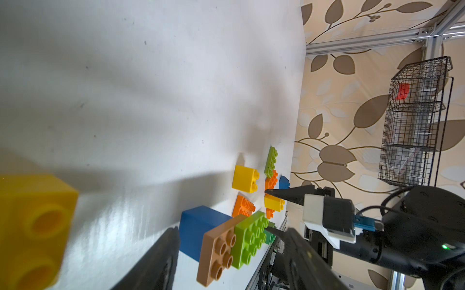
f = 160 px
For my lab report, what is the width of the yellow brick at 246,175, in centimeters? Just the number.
3

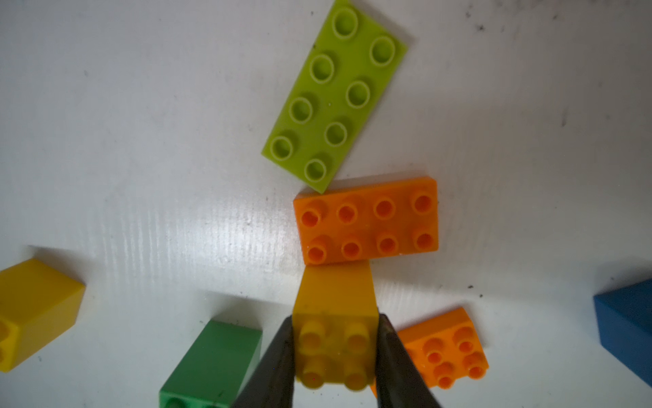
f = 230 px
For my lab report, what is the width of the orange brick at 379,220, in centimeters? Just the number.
3

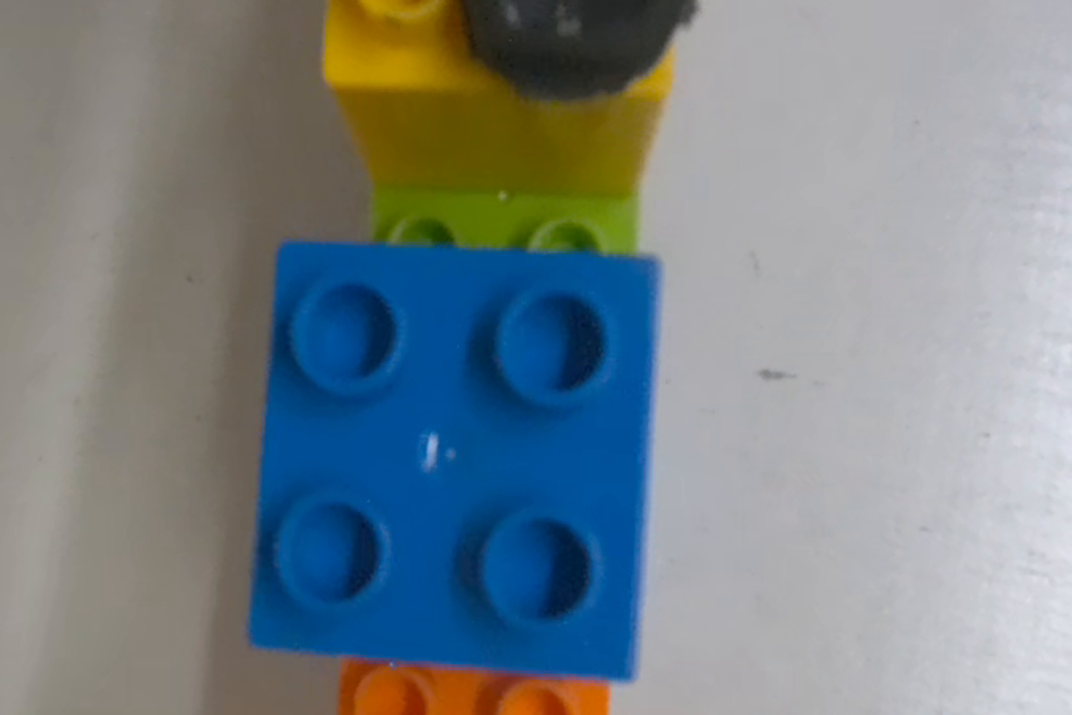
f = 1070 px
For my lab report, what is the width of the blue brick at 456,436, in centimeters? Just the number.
4

